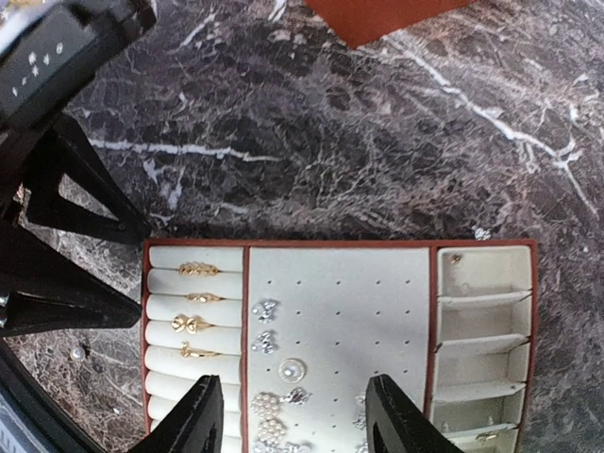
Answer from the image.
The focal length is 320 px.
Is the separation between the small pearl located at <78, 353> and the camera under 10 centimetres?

No.

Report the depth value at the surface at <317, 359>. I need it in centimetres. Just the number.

14.4

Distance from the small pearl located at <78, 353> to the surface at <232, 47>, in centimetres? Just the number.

24.4

